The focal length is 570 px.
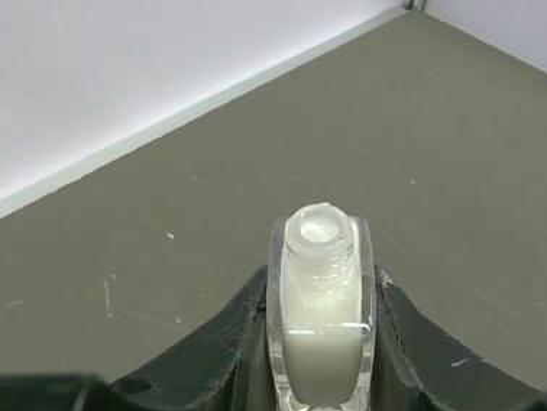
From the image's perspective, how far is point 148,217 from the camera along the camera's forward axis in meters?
0.537

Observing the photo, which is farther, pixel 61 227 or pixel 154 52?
pixel 154 52

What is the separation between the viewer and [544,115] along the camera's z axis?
0.678 metres

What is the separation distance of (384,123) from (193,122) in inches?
8.57

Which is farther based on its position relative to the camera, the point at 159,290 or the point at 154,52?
the point at 154,52

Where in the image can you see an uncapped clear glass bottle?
[320,350]

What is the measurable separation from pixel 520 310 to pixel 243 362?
452 millimetres

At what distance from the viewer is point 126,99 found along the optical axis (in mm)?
608

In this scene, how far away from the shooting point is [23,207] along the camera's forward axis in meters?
0.542

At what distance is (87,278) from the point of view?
48.8 cm

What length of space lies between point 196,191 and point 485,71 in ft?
1.430

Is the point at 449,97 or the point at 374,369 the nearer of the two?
the point at 374,369

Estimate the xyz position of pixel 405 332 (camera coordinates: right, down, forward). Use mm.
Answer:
(23, 22, 98)

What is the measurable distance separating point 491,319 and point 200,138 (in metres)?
0.348

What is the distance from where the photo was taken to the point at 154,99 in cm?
63.5

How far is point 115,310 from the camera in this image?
0.467 m

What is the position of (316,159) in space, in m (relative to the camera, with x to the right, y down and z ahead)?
(0.046, -0.048, 0.603)

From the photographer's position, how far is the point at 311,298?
0.107 metres
